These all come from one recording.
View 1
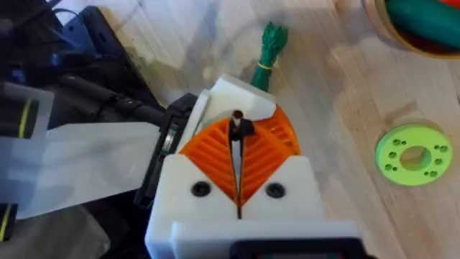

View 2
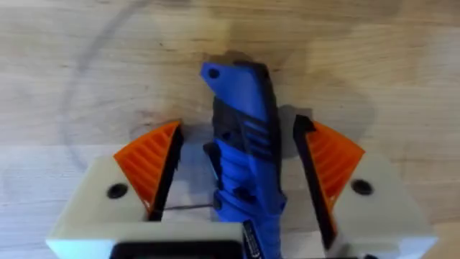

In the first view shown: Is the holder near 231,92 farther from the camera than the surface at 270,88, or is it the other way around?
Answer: the surface at 270,88
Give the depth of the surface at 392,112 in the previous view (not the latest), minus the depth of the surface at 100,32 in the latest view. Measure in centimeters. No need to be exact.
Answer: 17 cm
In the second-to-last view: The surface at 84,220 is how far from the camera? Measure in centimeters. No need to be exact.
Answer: 113 cm
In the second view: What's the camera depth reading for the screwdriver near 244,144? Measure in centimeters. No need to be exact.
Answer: 19 cm
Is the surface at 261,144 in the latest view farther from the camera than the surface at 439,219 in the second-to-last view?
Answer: no
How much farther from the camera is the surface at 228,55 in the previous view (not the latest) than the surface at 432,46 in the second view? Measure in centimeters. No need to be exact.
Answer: 15 cm
